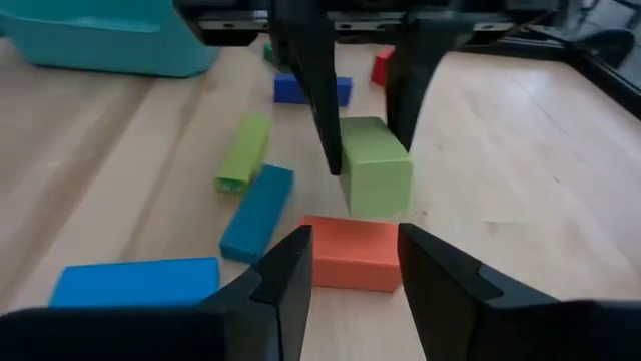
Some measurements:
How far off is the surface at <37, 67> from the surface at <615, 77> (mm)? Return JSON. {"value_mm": 660}
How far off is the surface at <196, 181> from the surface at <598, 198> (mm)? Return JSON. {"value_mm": 326}
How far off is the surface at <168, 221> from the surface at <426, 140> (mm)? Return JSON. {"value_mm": 226}
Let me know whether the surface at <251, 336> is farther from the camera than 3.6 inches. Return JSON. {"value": false}
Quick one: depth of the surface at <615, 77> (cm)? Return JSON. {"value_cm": 41}
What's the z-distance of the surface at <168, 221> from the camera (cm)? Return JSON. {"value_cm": 21}
